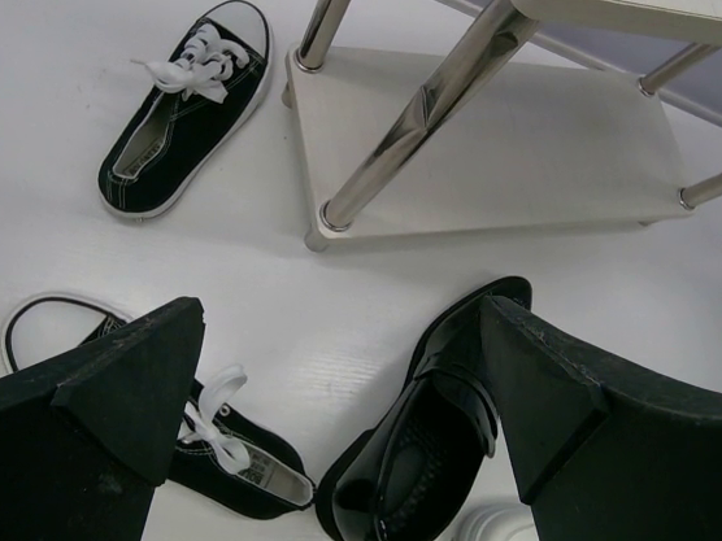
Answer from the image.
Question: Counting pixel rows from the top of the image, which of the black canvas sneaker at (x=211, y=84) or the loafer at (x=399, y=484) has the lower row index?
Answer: the black canvas sneaker

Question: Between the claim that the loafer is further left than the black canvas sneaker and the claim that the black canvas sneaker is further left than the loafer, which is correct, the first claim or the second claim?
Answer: the second claim

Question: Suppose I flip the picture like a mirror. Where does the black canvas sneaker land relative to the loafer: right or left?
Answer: right

